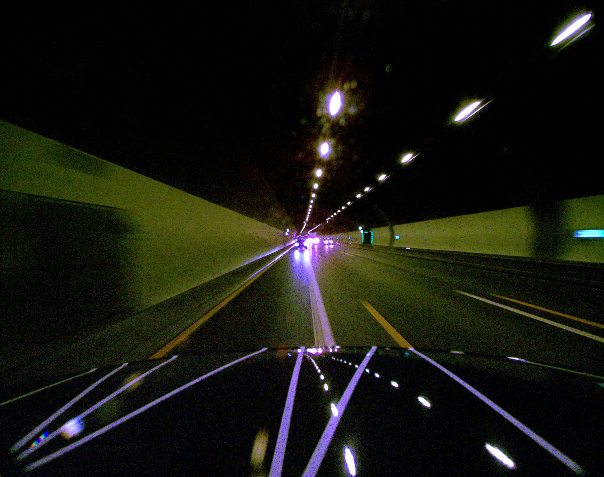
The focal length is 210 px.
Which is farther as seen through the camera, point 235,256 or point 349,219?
point 349,219

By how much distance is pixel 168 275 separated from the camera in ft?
18.8

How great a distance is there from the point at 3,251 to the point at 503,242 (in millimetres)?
20234

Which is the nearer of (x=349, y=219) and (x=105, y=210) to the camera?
(x=105, y=210)

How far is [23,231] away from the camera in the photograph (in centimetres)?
286

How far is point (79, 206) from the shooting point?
3577mm

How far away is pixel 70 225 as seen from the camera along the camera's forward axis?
342cm

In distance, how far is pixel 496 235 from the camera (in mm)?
14391

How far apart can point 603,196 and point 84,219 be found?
57.6 ft

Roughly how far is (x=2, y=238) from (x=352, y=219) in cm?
4898

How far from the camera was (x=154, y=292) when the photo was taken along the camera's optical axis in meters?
5.07

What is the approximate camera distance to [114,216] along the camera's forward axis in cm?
425

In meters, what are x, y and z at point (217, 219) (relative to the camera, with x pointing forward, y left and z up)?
(9.24, 3.71, 0.91)

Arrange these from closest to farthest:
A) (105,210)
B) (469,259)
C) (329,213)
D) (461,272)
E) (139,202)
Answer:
(105,210) → (139,202) → (461,272) → (469,259) → (329,213)

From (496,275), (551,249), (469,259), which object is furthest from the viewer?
(551,249)

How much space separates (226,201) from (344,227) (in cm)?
5636

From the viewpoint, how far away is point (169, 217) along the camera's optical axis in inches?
233

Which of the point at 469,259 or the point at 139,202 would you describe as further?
the point at 469,259

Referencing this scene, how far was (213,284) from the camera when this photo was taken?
7.72m

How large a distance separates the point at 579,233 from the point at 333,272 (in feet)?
38.9

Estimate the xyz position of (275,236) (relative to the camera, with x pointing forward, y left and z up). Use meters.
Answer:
(27.56, 3.63, 0.54)

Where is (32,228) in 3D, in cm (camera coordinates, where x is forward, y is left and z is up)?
(295, 377, 17)

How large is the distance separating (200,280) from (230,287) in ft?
3.38
